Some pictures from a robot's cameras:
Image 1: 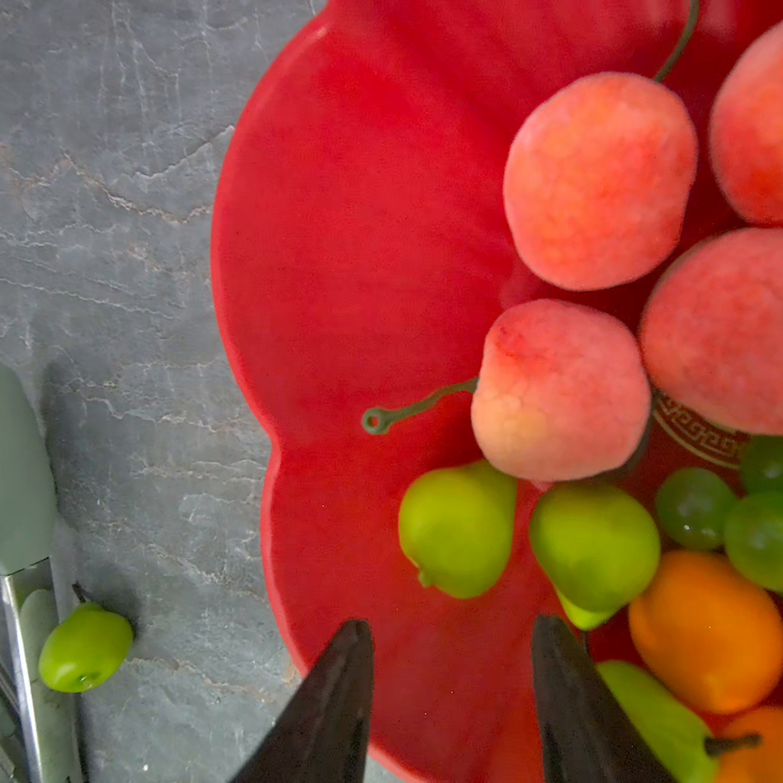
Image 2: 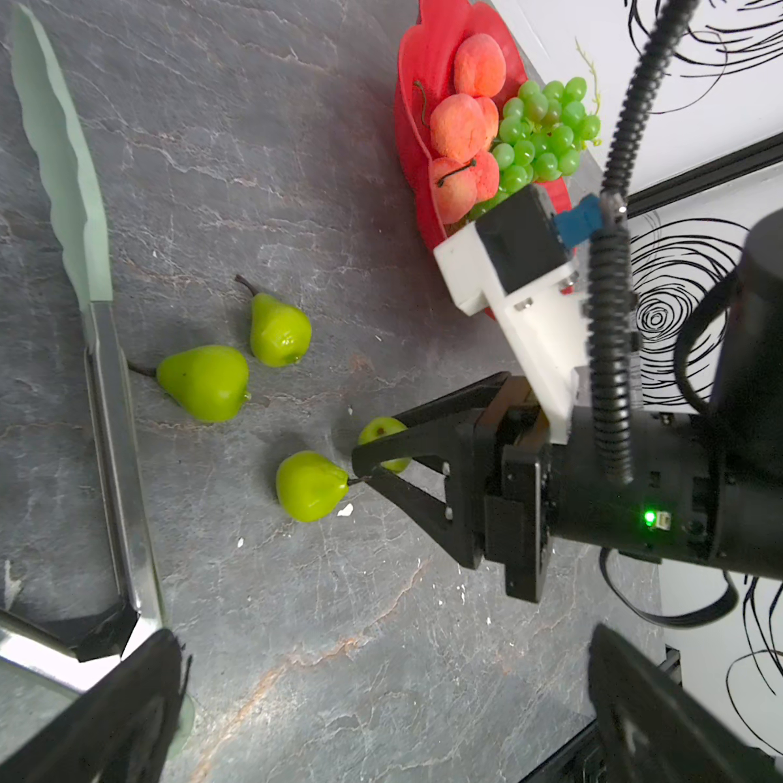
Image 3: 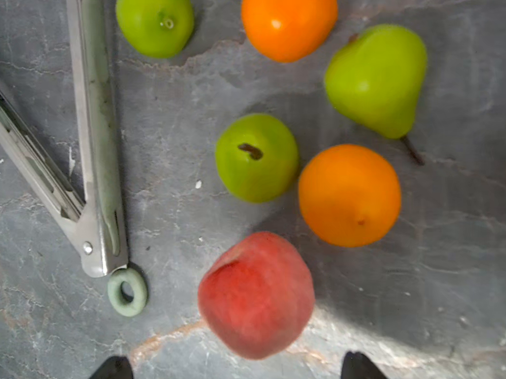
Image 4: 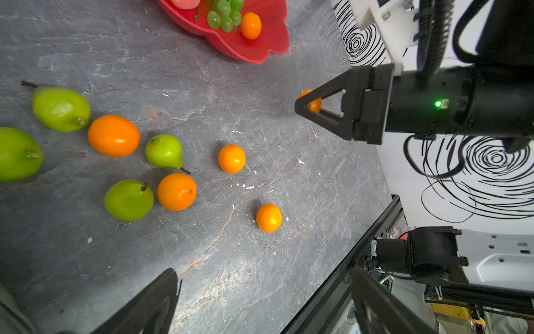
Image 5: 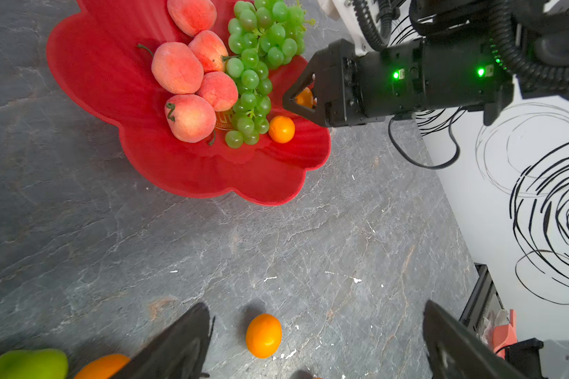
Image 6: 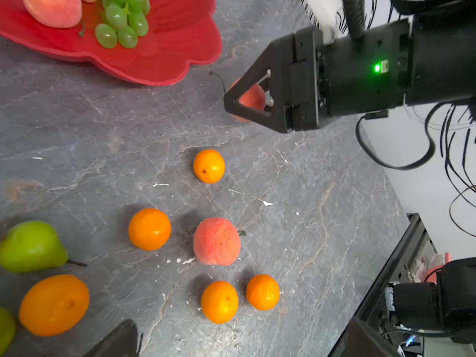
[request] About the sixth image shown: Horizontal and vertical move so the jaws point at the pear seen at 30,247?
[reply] Left by 12.6 cm; up by 0.4 cm
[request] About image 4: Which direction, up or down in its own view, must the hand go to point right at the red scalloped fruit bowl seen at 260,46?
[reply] Up
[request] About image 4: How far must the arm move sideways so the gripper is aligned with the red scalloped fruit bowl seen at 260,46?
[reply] Left by 0.7 cm
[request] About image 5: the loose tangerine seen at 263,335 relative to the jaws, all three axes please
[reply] Left by 4.7 cm; down by 11.7 cm; forward by 6.0 cm
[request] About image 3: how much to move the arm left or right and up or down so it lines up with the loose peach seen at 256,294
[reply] Right by 0.6 cm; up by 1.2 cm
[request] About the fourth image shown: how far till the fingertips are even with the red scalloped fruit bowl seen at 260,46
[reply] ~27.2 cm
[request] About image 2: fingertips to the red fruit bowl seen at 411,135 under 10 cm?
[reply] No
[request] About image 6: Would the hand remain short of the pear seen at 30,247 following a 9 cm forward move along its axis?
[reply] No
